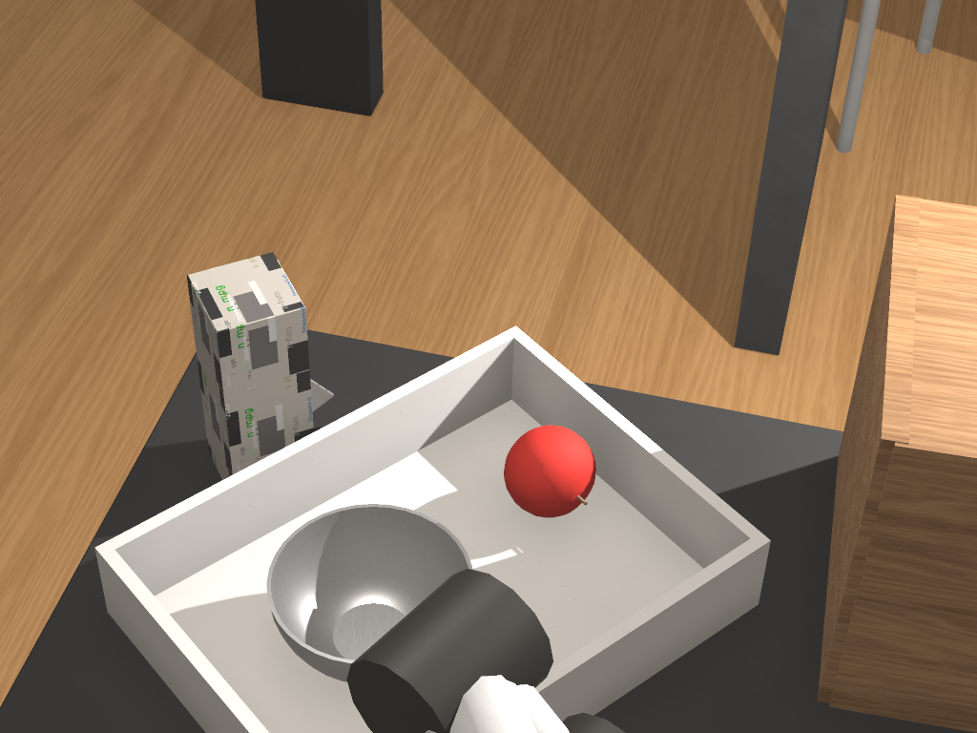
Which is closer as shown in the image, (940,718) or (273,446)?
(940,718)

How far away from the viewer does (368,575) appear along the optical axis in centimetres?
138.7

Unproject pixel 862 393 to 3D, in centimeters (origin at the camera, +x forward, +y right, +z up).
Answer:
(135.8, 28.1, -2.0)

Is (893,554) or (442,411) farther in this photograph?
(442,411)

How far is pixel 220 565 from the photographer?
141.0 centimetres

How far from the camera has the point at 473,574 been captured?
3.413ft

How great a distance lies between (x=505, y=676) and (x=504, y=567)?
40.7 centimetres

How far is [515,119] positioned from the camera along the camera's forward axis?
330.0 centimetres

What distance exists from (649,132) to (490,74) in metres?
0.336

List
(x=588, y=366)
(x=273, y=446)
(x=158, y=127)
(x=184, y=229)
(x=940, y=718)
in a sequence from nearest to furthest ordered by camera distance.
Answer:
(x=940, y=718)
(x=273, y=446)
(x=588, y=366)
(x=184, y=229)
(x=158, y=127)

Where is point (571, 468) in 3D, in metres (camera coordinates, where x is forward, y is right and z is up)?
(1.406, 0.064, -0.079)

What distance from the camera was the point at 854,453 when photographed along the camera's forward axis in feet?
4.402

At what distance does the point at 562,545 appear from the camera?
1432 millimetres

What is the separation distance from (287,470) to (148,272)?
64.26 inches

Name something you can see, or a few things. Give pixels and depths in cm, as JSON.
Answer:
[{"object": "box", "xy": [250, 361], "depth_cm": 135.6}]

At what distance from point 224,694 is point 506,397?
1.367ft

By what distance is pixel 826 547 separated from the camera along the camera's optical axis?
1.440 metres

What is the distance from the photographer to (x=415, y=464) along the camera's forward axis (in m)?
1.493
